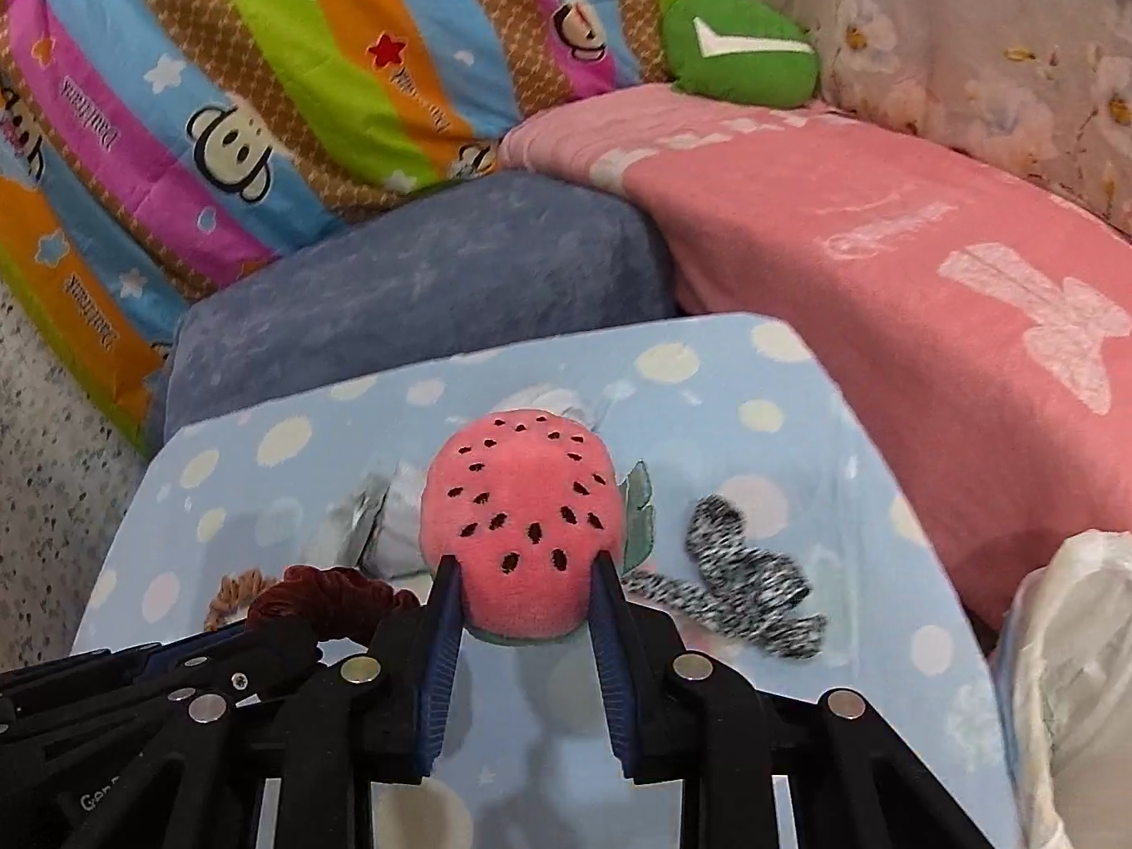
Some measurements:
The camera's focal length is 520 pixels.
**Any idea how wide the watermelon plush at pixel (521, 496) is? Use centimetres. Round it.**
5 cm.

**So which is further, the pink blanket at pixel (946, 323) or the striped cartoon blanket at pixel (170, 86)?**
The striped cartoon blanket.

